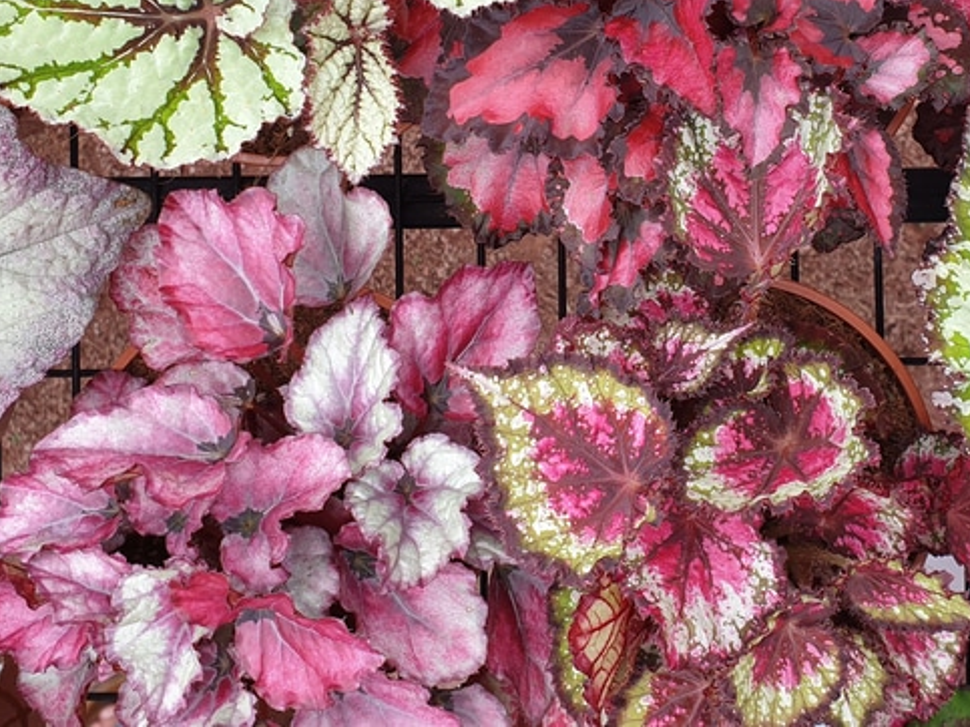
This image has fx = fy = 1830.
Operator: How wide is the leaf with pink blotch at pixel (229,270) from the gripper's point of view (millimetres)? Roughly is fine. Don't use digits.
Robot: sixty-six millimetres
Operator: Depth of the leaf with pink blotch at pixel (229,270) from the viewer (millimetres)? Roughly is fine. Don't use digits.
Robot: six hundred ninety-two millimetres
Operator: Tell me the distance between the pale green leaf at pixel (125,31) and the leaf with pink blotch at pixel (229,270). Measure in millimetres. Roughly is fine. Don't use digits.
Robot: ninety-nine millimetres
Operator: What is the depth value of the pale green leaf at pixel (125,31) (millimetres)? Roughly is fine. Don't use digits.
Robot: six hundred fifty-four millimetres
